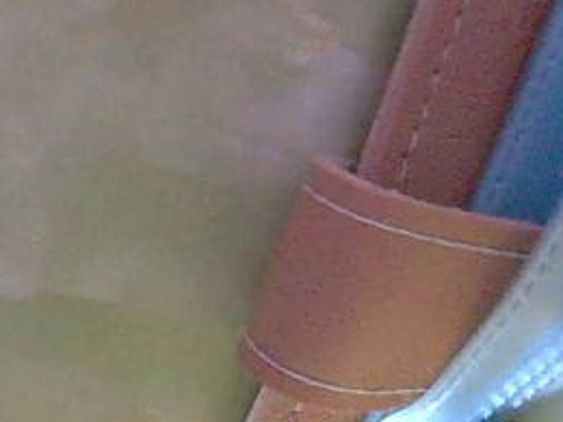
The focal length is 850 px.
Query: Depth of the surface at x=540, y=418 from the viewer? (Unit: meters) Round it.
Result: 0.09 m
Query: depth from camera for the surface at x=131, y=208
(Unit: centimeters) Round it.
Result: 8 cm
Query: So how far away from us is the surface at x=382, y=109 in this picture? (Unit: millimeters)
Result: 84 mm
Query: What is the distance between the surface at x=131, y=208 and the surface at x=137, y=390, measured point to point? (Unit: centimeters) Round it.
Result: 2 cm
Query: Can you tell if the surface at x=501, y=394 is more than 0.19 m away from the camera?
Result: No
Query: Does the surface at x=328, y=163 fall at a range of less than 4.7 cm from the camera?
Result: No
